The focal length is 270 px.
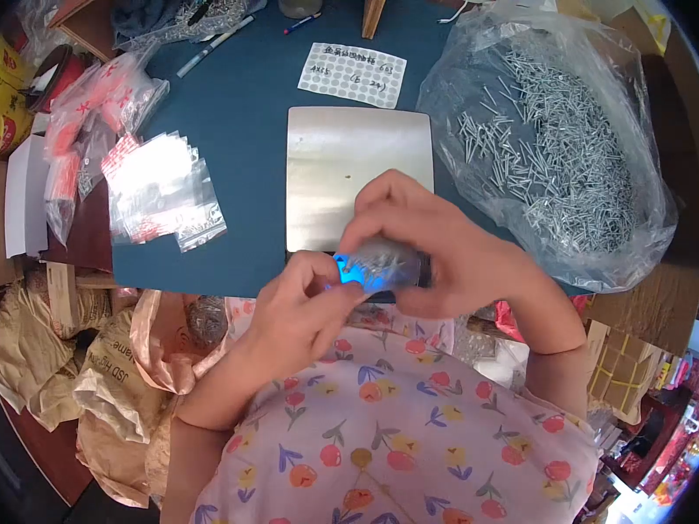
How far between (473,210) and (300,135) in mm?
231

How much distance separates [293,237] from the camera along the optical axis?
27.0 cm

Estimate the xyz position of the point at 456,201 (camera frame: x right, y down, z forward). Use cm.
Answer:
(13.4, -7.5, 31.1)

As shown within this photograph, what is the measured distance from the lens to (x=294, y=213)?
0.877ft

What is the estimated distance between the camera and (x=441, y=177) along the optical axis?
30.6 centimetres

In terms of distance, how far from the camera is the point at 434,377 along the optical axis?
290 mm

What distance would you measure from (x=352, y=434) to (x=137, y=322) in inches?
15.40

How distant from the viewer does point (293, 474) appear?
0.164 meters

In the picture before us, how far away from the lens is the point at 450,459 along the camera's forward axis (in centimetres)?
17.1

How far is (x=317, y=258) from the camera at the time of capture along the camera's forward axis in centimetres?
19.1

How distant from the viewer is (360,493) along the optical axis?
0.500 feet

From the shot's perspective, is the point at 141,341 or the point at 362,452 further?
the point at 141,341

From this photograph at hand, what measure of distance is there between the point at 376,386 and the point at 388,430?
50 millimetres

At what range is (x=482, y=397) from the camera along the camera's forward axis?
235mm

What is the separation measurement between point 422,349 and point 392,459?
0.164 metres

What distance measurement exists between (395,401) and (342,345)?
0.357 feet

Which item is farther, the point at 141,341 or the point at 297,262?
the point at 141,341

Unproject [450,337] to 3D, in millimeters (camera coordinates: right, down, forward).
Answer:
(183, 137, 450)

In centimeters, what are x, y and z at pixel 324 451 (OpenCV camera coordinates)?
(-2.0, 16.4, 18.9)

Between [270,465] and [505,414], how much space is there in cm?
22.2
